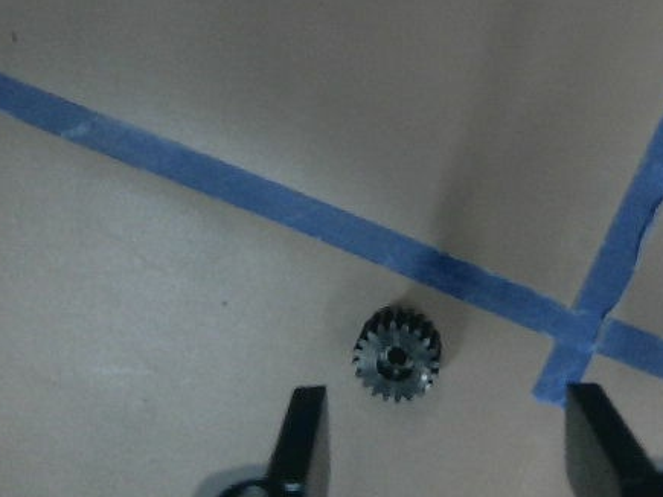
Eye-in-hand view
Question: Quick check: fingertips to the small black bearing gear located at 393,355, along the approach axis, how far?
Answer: About 2.0 cm.

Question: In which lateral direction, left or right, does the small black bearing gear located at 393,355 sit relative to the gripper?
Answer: Left.

